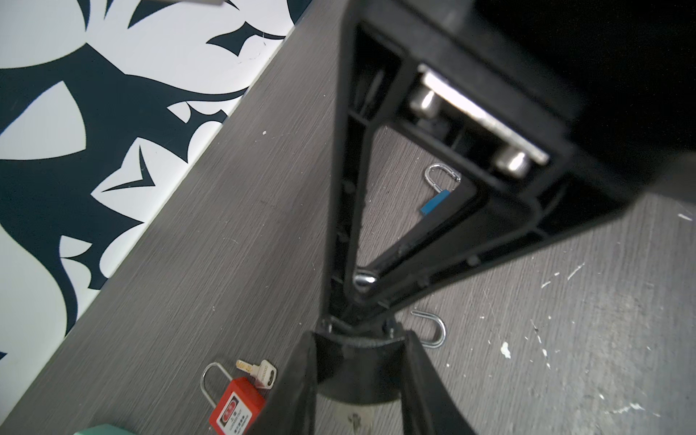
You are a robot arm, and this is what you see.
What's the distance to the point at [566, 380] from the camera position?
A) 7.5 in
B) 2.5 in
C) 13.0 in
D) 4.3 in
A
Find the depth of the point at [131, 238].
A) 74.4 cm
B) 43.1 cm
B
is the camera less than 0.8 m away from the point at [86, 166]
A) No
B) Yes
B
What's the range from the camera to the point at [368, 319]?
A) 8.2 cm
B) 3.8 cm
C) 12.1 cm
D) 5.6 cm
A
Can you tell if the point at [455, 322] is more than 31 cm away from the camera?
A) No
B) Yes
A
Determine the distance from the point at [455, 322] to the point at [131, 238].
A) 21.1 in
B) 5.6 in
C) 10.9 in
A
